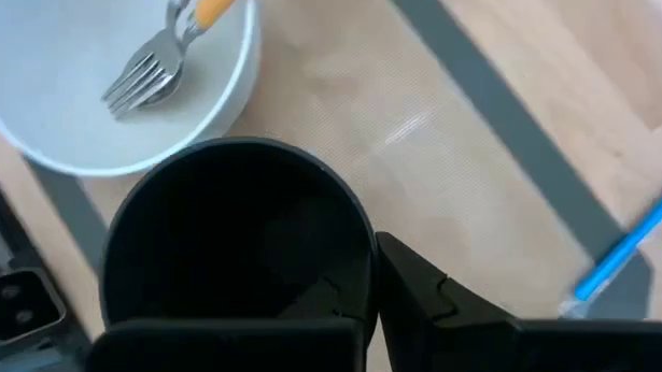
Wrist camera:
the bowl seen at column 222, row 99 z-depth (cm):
16.0
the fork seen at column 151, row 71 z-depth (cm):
22.5
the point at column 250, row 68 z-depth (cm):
17.5
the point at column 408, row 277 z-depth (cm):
7.3
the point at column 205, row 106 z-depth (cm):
23.5
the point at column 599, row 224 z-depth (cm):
20.6
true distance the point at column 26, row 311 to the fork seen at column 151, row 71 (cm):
16.8
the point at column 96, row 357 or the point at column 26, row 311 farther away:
point at column 26, row 311
